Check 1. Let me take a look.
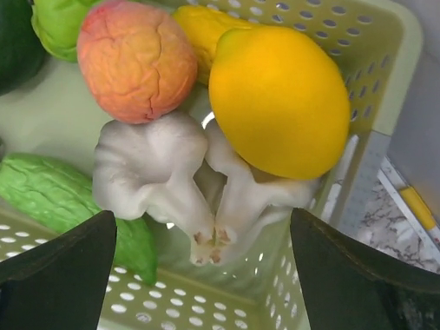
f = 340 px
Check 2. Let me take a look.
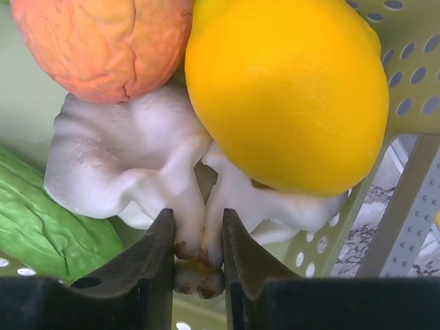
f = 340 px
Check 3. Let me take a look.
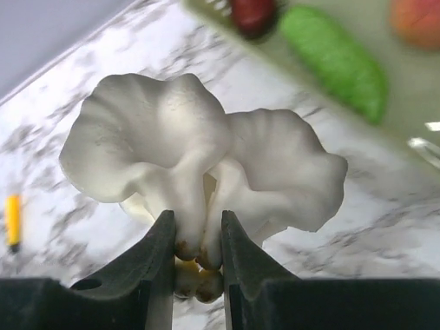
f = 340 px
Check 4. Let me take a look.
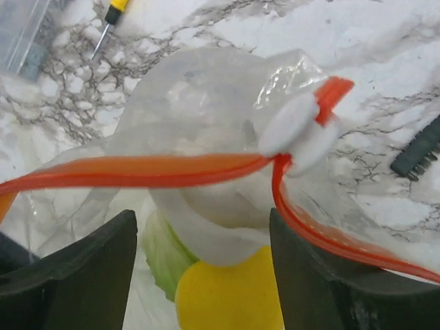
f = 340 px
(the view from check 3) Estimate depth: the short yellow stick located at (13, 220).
22.4 inches
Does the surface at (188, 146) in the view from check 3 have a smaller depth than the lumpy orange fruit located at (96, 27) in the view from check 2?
No
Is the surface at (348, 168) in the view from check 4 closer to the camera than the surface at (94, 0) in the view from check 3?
Yes
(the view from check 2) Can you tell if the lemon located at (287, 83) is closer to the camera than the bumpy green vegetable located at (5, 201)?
Yes
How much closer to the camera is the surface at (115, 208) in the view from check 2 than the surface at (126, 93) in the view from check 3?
1.0 inches
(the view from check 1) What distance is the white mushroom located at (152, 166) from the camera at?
8.2 inches
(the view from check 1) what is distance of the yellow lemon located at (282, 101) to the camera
6.1 inches
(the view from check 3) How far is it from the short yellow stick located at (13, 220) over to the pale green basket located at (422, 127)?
23.9 inches
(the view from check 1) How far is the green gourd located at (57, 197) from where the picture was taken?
8.7 inches
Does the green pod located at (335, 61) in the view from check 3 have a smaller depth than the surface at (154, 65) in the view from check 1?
No
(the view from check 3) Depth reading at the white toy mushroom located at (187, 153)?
5.9 inches
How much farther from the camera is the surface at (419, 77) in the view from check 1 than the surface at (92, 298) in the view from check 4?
4.3 inches
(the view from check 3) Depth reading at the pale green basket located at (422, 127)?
11.3 inches
